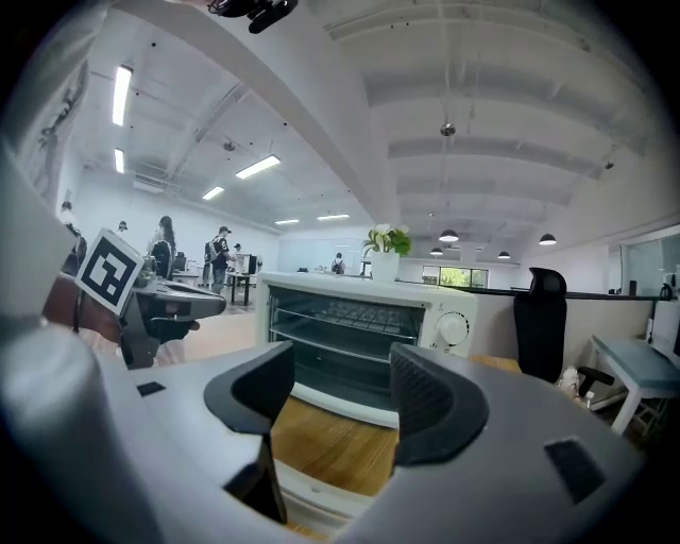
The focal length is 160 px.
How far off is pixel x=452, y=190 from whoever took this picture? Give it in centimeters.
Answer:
about 357.0 centimeters
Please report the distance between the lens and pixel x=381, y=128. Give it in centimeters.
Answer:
about 224.2 centimeters
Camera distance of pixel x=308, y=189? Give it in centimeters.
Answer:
about 473.3 centimeters
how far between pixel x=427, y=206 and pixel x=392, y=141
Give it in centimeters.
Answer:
about 269.4 centimeters
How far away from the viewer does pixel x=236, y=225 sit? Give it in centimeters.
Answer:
about 516.9 centimeters
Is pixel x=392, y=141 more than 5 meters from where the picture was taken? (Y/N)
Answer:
N
